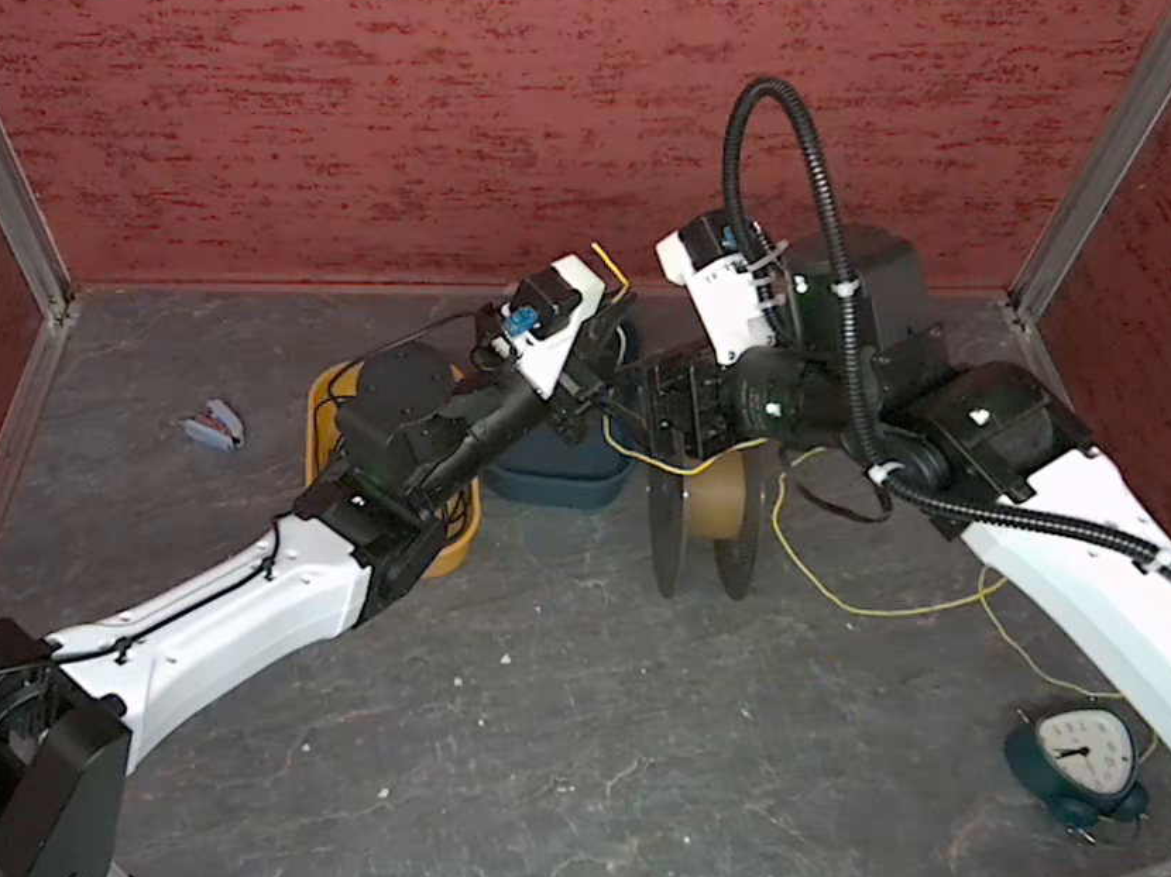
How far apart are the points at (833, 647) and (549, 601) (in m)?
0.269
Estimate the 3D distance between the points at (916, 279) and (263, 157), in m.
0.785
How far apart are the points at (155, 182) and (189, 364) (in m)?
0.209
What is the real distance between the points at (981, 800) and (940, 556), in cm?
23.7
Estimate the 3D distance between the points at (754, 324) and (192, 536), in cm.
64.2
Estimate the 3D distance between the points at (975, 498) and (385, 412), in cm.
31.0
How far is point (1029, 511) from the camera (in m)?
0.474
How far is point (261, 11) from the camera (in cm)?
98.1
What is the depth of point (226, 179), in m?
1.147
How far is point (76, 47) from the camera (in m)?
1.022
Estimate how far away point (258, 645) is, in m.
0.546
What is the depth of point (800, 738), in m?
0.900
